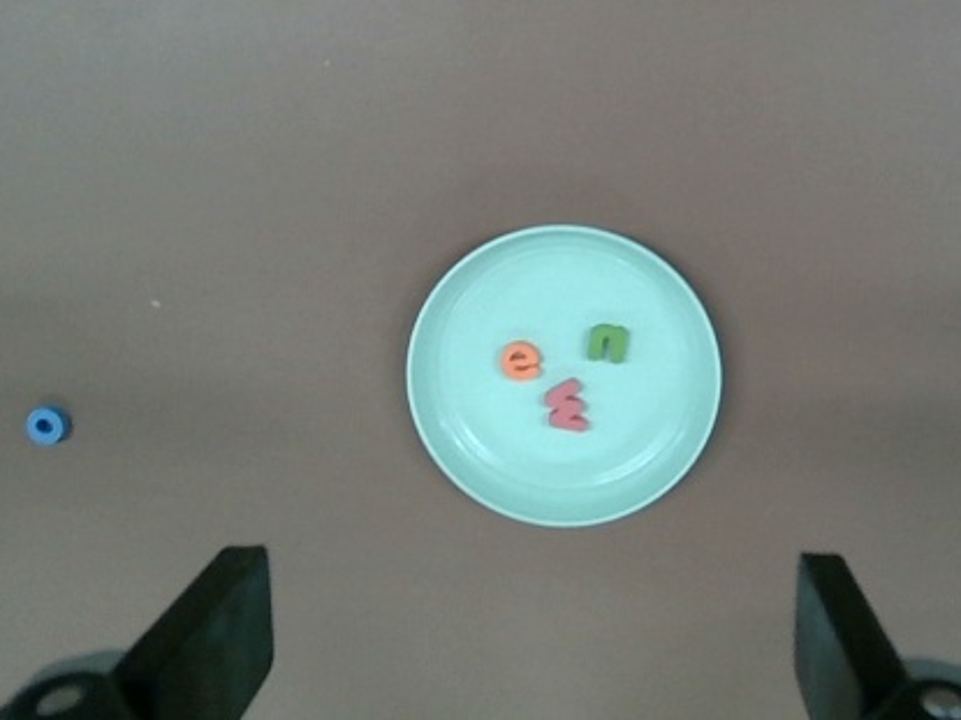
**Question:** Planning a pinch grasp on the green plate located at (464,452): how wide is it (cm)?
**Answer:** 20 centimetres

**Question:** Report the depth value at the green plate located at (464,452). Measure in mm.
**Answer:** 587 millimetres

